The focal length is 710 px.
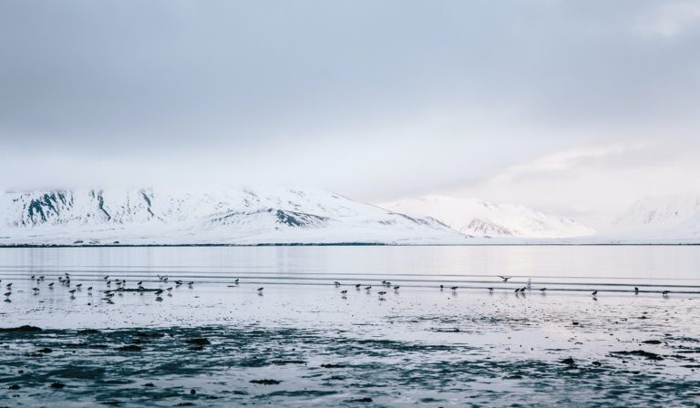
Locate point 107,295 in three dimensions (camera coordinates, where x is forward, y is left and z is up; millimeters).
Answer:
(59219, 20358, -7677)

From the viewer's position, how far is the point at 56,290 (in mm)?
66938

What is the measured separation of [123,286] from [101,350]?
144 ft

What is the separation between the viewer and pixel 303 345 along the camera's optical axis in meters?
30.8

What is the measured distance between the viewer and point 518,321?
39.4 m

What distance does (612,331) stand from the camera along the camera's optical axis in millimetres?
34875

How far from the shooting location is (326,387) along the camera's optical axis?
22.4 m

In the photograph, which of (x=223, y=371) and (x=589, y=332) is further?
(x=589, y=332)

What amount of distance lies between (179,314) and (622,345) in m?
26.5

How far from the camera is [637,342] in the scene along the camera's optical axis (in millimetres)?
30812

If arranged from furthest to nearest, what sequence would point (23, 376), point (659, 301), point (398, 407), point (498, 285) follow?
point (498, 285), point (659, 301), point (23, 376), point (398, 407)

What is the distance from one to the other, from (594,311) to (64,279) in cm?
5899

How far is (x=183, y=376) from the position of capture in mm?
24141

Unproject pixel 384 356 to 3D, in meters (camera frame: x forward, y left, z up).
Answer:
(28.00, -1.35, -6.05)

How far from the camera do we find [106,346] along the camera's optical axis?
3042cm

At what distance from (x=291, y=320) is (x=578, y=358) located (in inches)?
722

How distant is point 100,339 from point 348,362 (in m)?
13.0

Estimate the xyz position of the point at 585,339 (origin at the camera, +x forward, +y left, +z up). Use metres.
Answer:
(32.22, -10.74, -6.17)

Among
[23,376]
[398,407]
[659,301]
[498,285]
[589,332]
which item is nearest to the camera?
[398,407]

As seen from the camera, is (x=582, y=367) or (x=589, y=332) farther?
(x=589, y=332)

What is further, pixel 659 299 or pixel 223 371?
pixel 659 299

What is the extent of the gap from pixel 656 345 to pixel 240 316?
932 inches

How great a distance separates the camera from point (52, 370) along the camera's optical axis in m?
25.1
